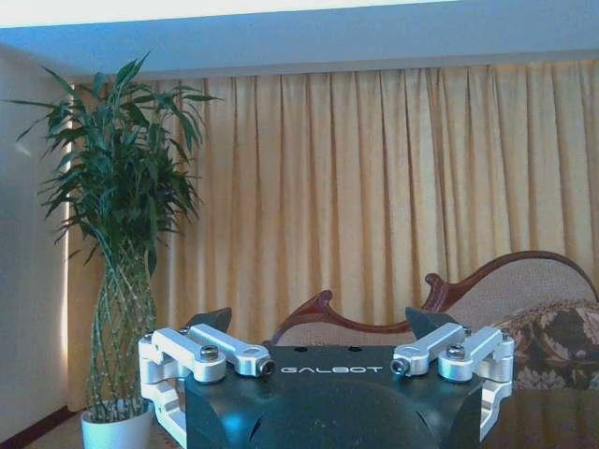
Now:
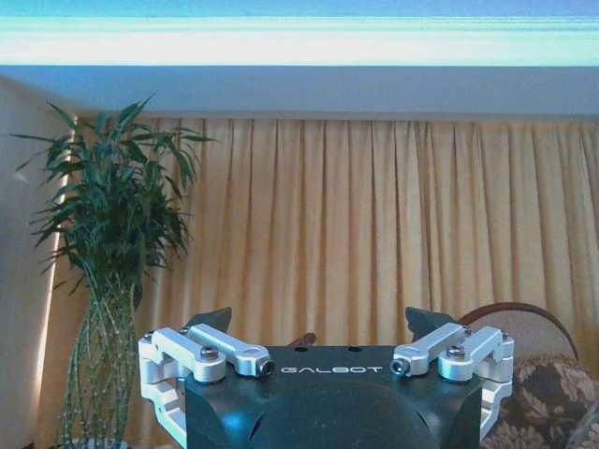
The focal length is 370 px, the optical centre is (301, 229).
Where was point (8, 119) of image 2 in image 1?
[4, 88]
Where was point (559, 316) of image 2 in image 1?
[579, 261]
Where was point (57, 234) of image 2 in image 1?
[67, 203]
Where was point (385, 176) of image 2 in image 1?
[396, 128]
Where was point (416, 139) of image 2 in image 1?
[427, 87]
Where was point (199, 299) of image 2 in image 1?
[214, 264]
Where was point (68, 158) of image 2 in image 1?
[70, 124]
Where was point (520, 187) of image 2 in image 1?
[539, 133]
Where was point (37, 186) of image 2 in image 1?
[41, 155]
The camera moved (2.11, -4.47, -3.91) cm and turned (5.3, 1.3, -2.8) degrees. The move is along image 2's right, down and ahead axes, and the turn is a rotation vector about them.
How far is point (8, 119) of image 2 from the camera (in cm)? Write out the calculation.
Same point in image 1: (4, 88)
Lens distortion: small
Corrected for the turn = (4, 88) rotated by (-5.3, -1.3, 2.8) degrees = (6, 110)
Disparity in y = 110 − 119 = -9 px, too small to triangulate
Depth ≈ 216.6 cm
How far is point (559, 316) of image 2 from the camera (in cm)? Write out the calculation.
Same point in image 1: (579, 261)
Lens distortion: small
Corrected for the turn = (579, 261) rotated by (-5.3, -1.3, 2.8) degrees = (567, 308)
Disparity in x = 567 − 559 = 8 px, too small to triangulate
Depth ≈ 237.8 cm
